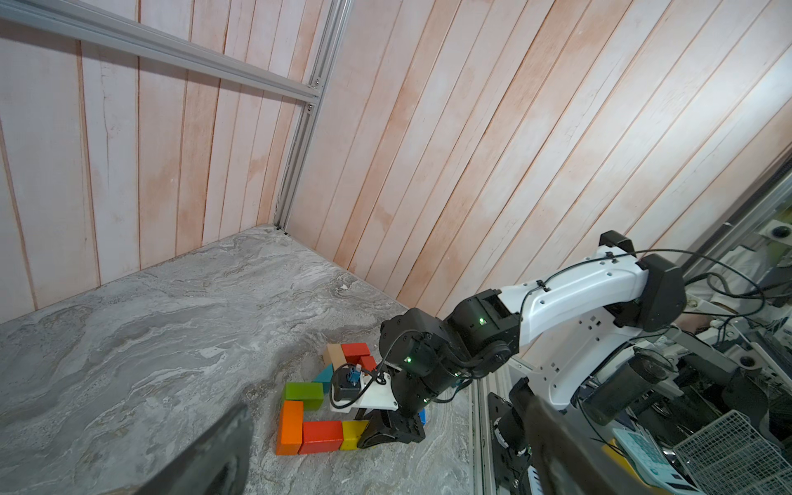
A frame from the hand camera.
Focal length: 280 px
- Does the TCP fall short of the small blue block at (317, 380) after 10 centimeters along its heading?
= yes
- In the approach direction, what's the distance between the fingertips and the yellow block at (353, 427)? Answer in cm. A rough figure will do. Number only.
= 21
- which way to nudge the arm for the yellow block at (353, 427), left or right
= left
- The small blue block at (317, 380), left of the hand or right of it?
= left
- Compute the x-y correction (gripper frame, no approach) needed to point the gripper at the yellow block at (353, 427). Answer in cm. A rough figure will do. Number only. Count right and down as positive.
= [-5, 33]
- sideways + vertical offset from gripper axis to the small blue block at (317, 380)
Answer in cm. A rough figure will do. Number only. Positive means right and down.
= [-12, 30]
